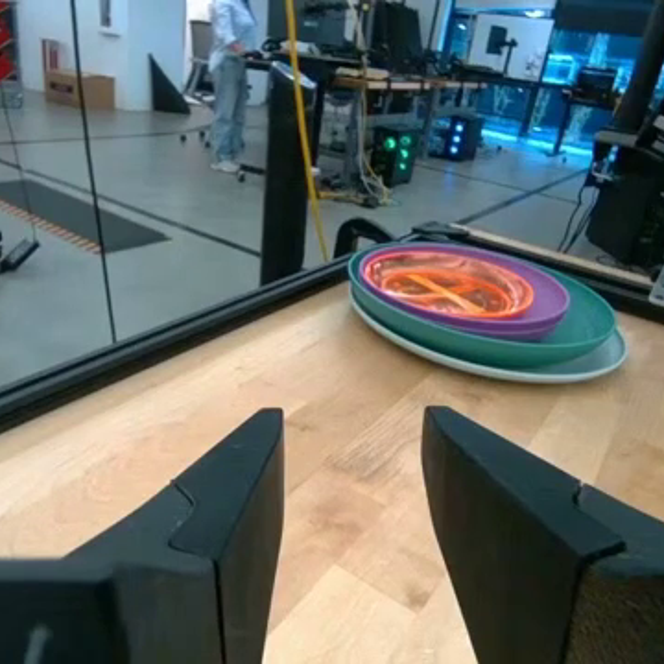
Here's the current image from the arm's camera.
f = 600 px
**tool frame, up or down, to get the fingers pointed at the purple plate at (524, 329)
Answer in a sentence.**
It's down in the gripper's frame.

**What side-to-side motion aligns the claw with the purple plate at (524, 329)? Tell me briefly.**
Close to 179 mm to the right.

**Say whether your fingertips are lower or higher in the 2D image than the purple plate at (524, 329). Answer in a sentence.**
The fingertips are lower in the 2D image.

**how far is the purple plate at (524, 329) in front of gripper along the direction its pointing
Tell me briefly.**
Roughly 371 mm ahead of the tips.

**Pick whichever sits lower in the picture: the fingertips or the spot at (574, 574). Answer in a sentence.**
The spot at (574, 574) is lower in the picture.

